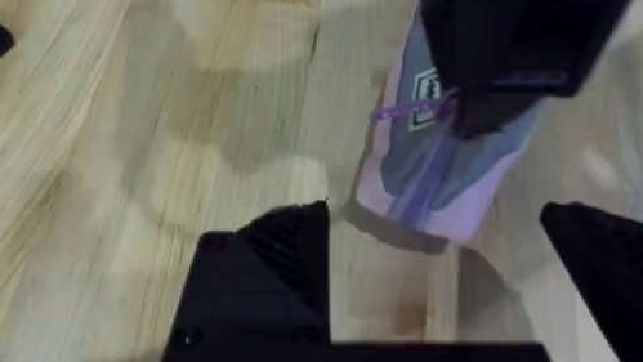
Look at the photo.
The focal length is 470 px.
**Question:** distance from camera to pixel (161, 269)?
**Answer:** 27.1 centimeters or so.

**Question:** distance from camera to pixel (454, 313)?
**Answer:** 27.4 centimeters or so.

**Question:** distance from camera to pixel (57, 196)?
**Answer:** 28.4 centimeters or so.

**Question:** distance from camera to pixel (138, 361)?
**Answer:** 25.1 centimeters or so.

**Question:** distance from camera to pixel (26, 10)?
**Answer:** 33.6 centimeters or so.

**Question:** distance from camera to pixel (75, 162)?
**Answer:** 29.3 centimeters or so.

